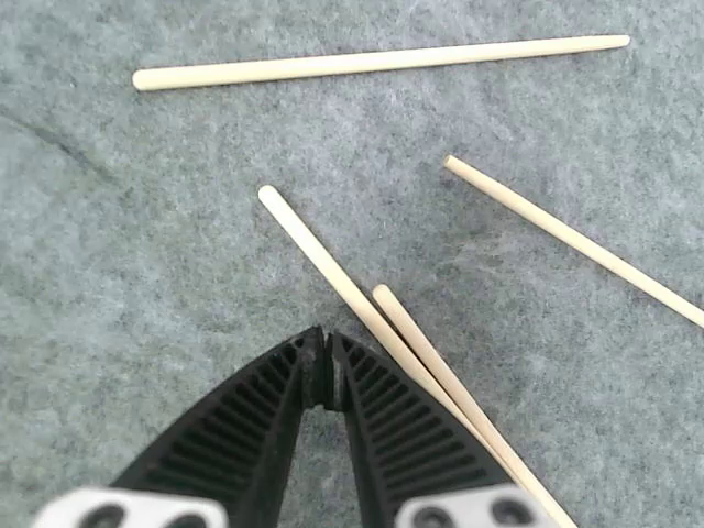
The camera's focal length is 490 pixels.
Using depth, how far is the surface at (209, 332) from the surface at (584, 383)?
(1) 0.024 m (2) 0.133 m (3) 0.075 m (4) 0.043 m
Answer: 2
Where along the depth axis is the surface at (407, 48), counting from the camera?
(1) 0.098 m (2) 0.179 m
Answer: 2
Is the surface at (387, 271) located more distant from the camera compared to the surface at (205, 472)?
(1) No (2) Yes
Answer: 2
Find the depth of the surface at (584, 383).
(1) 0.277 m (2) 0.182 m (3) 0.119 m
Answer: 2
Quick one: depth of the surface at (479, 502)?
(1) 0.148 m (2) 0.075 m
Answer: 2
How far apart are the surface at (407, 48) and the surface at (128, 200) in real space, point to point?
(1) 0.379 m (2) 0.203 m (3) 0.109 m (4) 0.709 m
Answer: 3
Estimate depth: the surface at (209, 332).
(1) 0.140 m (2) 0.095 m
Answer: 1
